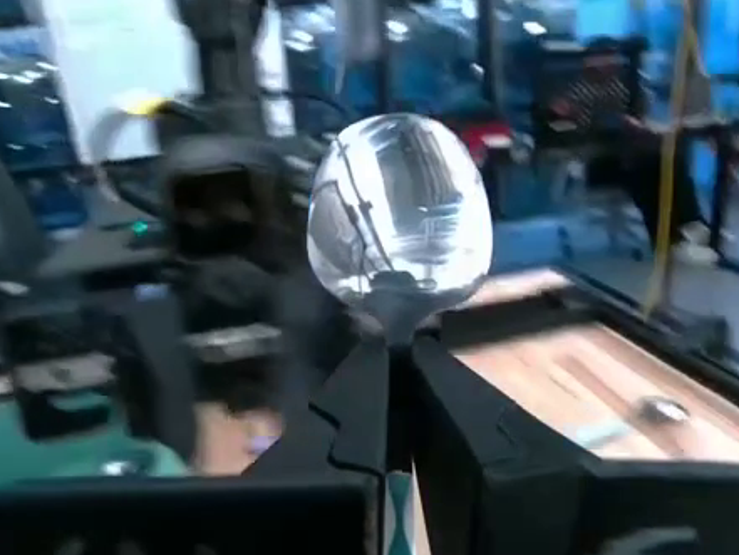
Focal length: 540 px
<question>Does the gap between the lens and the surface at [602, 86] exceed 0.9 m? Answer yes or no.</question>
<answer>Yes</answer>
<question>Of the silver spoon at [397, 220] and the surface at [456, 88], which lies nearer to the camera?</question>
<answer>silver spoon at [397, 220]</answer>
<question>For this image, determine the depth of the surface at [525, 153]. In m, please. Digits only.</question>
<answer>2.27</answer>
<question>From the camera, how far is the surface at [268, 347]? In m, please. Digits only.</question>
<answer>0.23</answer>
